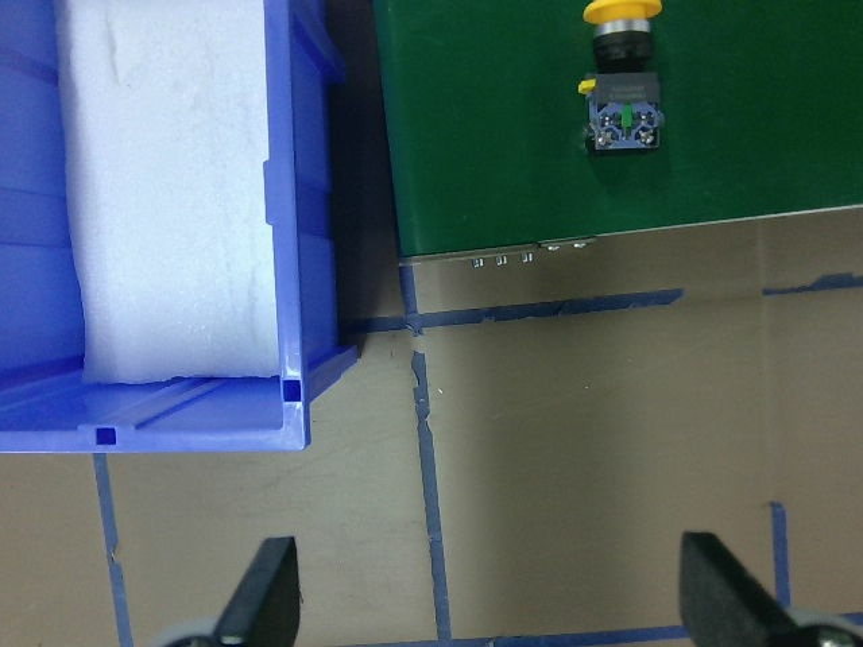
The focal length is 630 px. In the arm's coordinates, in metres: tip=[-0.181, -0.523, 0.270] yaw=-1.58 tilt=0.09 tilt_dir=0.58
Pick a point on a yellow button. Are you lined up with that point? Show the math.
Yellow button: pixel (623, 113)
Spot straight below the gripper: (475, 391)
Error right in the image ~ 0.082 m
Error up in the image ~ 0.162 m
Image right, in the arm's axes = (cos(yaw), sin(yaw)) = (cos(-1.58), sin(-1.58)) = (-0.009, -1.000)
Image up, in the arm's axes = (-sin(yaw), cos(yaw)) = (1.000, -0.009)
Move = error right * image right + error up * image up = 0.082 * (-0.009, -1.000) + 0.162 * (1.000, -0.009) = (0.161, -0.083) m
New position = tip + move = (-0.181, -0.523) + (0.161, -0.083) = (-0.020, -0.606) m
Length of the move = sqrt(0.161**2 + (-0.083)**2) = 0.181 m
Lined up (within 0.02 m)? 0.181 >= 0.02, so no
